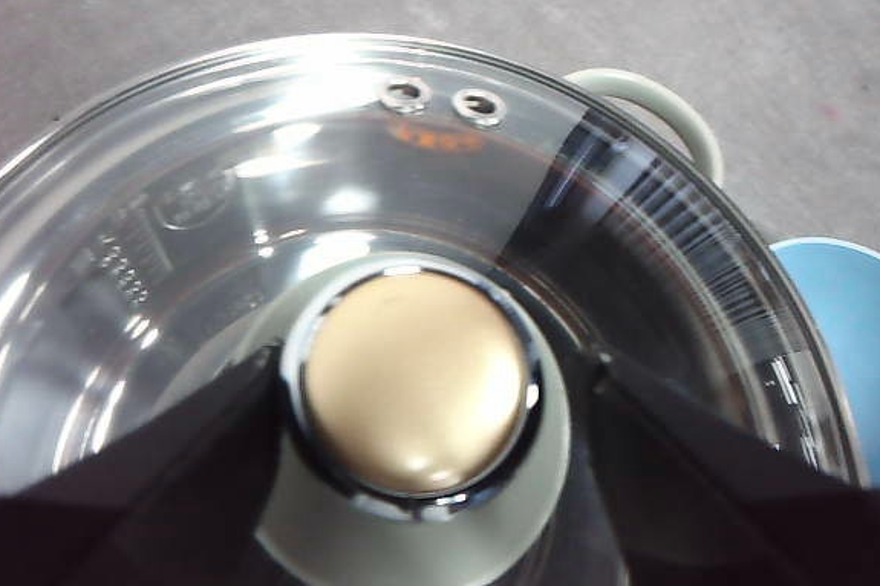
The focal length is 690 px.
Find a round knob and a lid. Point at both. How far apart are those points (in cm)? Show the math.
Round knob: at (415, 375), depth ~ 12.4 cm
Lid: at (406, 204), depth ~ 24.4 cm
Difference in the image plane ~ 3.4 cm
Depth difference = 24.4 - 12.4 = 12.0 cm
Straight-line distance = sqrt(difference in the image plane**2 + depth difference**2) = sqrt(3.4**2 + 12.0**2) = 12.5 cm
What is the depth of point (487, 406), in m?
0.12
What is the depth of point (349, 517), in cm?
12.4
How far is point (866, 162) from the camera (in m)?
0.41
